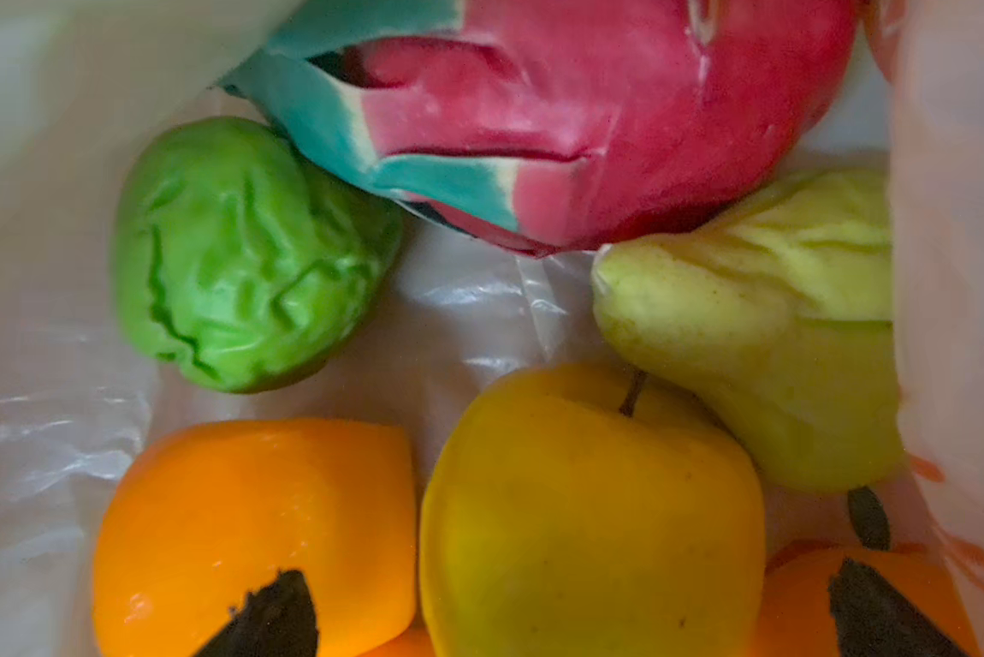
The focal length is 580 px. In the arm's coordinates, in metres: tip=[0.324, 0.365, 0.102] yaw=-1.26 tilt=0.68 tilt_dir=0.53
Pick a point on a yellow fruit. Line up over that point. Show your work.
Yellow fruit: at (592, 481)
Going straight down, the gripper lands at: (579, 576)
Offset right in the image: about 0.003 m
Offset up in the image: about 0.015 m
Image right, in the arm's axes = (cos(yaw), sin(yaw)) = (cos(-1.26), sin(-1.26)) = (0.306, -0.952)
Image up, in the arm's axes = (-sin(yaw), cos(yaw)) = (0.952, 0.306)
Move = offset right * image right + offset up * image up = 0.003 * (0.306, -0.952) + 0.015 * (0.952, 0.306) = (0.015, 0.002) m
Goal = tip + move = (0.324, 0.365) + (0.015, 0.002) = (0.339, 0.367) m
Distance to move = sqrt(0.015^2 + 0.002^2) = 0.015 m
Lined up already (within 0.02 m)? 0.015 < 0.02, so yes
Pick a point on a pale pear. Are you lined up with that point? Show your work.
Pale pear: at (752, 320)
Going straight down, the gripper lands at: (579, 576)
Offset right in the image: about 0.034 m
Offset up in the image: about 0.043 m
Image right, in the arm's axes = (cos(yaw), sin(yaw)) = (cos(-1.26), sin(-1.26)) = (0.306, -0.952)
Image up, in the arm's axes = (-sin(yaw), cos(yaw)) = (0.952, 0.306)
Move = offset right * image right + offset up * image up = 0.034 * (0.306, -0.952) + 0.043 * (0.952, 0.306) = (0.051, -0.019) m
Goal = tip + move = (0.324, 0.365) + (0.051, -0.019) = (0.375, 0.346) m
Distance to move = sqrt(0.051^2 + (-0.019)^2) = 0.054 m
Lined up (within 0.02 m)? 0.054 >= 0.02, so no
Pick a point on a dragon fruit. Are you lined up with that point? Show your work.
Dragon fruit: at (575, 55)
Going straight down, the gripper lands at: (579, 576)
Offset right in the image: about 0.002 m
Offset up in the image: about 0.090 m
Image right, in the arm's axes = (cos(yaw), sin(yaw)) = (cos(-1.26), sin(-1.26)) = (0.306, -0.952)
Image up, in the arm's axes = (-sin(yaw), cos(yaw)) = (0.952, 0.306)
Move = offset right * image right + offset up * image up = 0.002 * (0.306, -0.952) + 0.090 * (0.952, 0.306) = (0.086, 0.026) m
Goal = tip + move = (0.324, 0.365) + (0.086, 0.026) = (0.410, 0.391) m
Distance to move = sqrt(0.086^2 + 0.026^2) = 0.090 m
Lined up (within 0.02 m)? 0.090 >= 0.02, so no
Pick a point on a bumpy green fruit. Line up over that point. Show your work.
Bumpy green fruit: at (246, 254)
Going straight down, the gripper lands at: (579, 576)
Offset right in the image: about -0.082 m
Offset up in the image: about 0.061 m
Image right, in the arm's axes = (cos(yaw), sin(yaw)) = (cos(-1.26), sin(-1.26)) = (0.306, -0.952)
Image up, in the arm's axes = (-sin(yaw), cos(yaw)) = (0.952, 0.306)
Move = offset right * image right + offset up * image up = -0.082 * (0.306, -0.952) + 0.061 * (0.952, 0.306) = (0.033, 0.097) m
Goal = tip + move = (0.324, 0.365) + (0.033, 0.097) = (0.357, 0.462) m
Distance to move = sqrt(0.033^2 + 0.097^2) = 0.102 m
Lined up already (within 0.02 m)? 0.102 >= 0.02, so no
